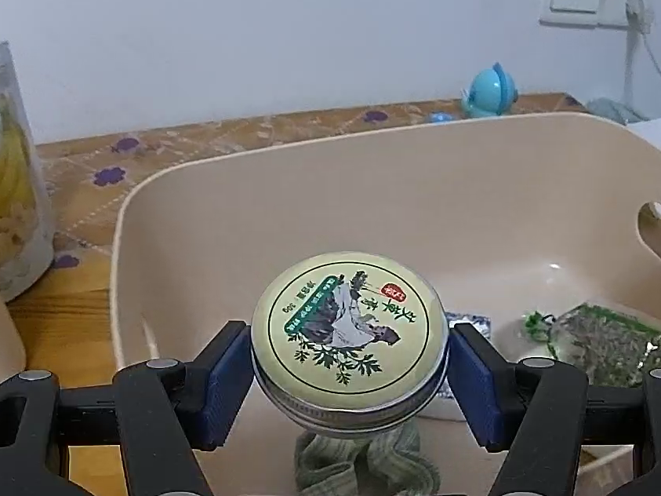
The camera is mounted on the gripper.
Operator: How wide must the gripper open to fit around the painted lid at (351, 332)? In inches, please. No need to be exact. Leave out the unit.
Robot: 2
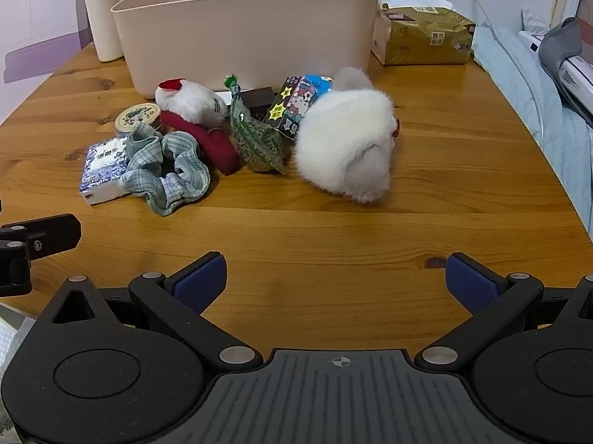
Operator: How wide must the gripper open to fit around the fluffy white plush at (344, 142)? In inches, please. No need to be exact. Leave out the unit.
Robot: 3
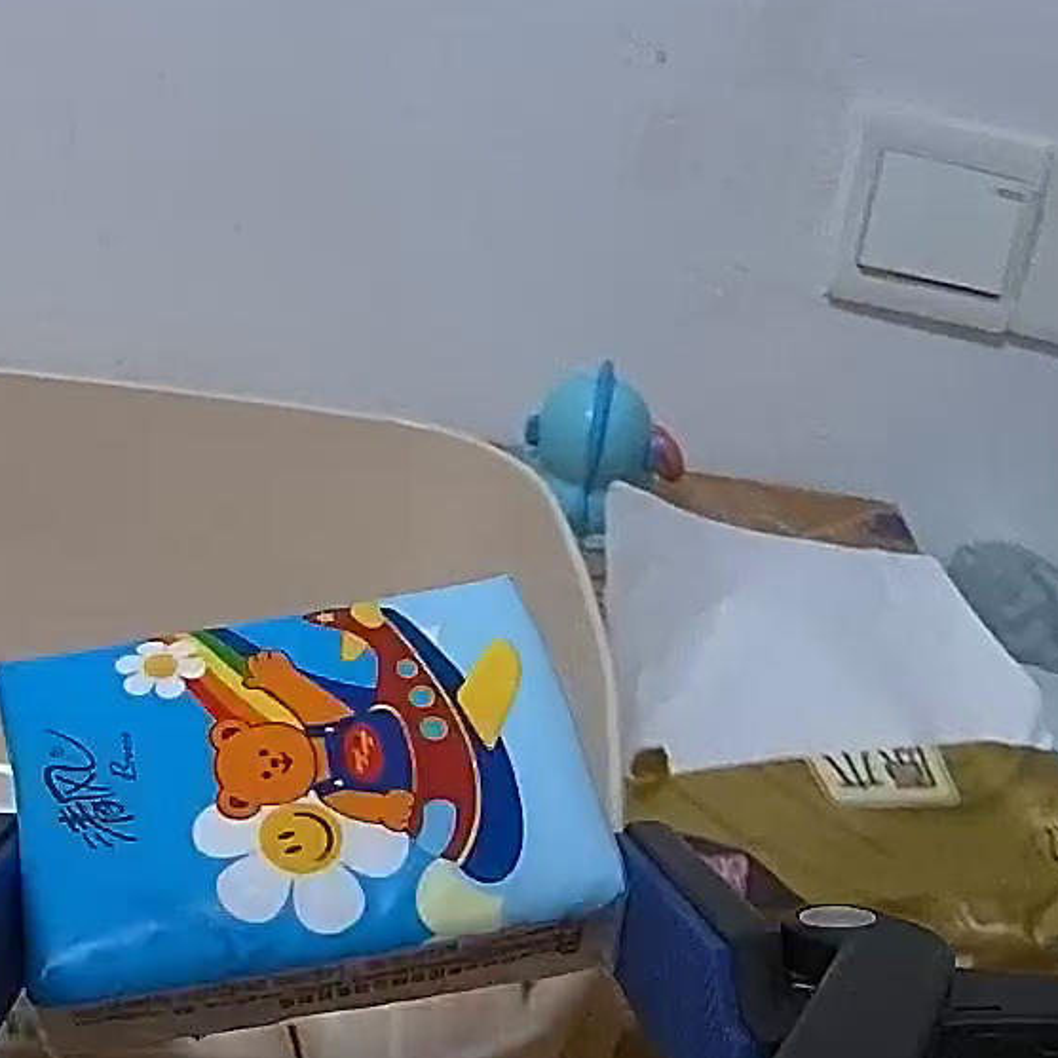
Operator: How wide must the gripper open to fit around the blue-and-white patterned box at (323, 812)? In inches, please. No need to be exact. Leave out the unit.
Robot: 2
